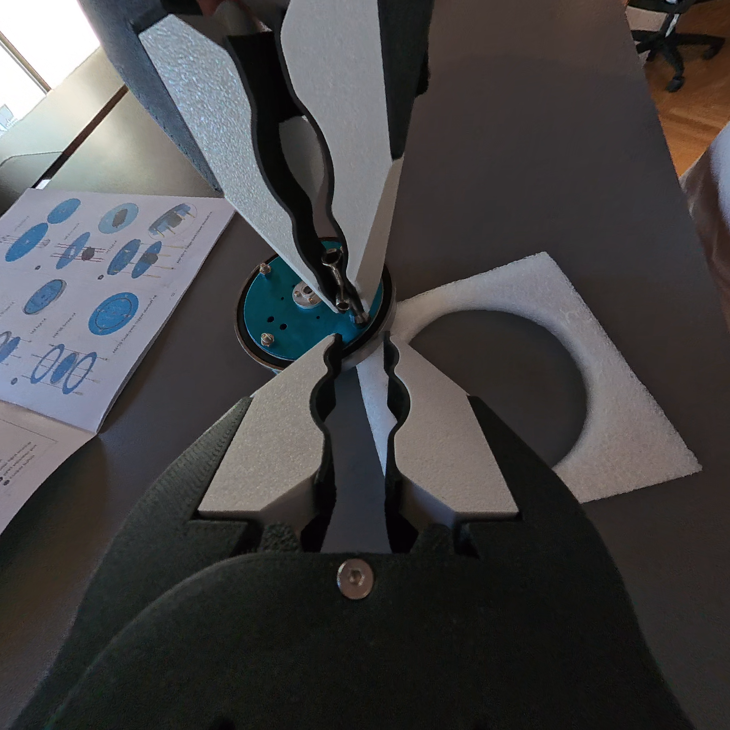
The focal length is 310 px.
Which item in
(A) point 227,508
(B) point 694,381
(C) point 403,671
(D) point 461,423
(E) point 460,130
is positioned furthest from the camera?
(E) point 460,130

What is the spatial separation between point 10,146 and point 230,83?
58.3cm

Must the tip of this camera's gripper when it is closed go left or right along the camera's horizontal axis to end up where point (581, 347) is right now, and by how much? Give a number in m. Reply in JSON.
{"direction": "right", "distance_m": 0.103}

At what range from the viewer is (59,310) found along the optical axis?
24.4cm

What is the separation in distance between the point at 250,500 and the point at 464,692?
0.05m

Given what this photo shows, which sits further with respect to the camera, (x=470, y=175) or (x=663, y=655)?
(x=470, y=175)

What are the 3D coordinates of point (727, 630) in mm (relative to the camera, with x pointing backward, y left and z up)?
(-106, -126, -92)

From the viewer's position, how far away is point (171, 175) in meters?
0.30

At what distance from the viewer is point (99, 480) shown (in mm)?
175

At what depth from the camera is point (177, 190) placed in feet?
0.95

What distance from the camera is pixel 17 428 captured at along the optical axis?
0.636ft

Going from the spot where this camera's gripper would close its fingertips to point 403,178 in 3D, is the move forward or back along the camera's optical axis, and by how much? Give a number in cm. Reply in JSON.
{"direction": "forward", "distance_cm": 8.8}

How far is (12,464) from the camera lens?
177mm

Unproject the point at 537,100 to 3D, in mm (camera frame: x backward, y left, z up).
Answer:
(-252, -141, 218)

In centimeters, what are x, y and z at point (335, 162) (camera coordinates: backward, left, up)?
(-9.3, 0.9, 6.1)

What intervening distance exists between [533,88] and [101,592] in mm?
389

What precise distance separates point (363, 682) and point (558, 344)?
6.56 inches

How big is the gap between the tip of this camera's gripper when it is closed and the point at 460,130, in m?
0.22

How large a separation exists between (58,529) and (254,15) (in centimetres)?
24.7

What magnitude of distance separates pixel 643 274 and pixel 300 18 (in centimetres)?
19.8

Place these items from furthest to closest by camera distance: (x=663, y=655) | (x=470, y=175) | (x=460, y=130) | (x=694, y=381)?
(x=460, y=130), (x=470, y=175), (x=694, y=381), (x=663, y=655)

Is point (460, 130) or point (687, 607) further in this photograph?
point (460, 130)

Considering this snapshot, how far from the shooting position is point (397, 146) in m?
0.09

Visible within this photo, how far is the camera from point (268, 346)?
0.16 meters

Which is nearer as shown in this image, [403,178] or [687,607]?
[687,607]

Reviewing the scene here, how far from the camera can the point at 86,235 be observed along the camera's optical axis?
284mm

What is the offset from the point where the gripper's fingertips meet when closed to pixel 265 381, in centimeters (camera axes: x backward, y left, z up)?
(-3.1, 5.9, -2.4)
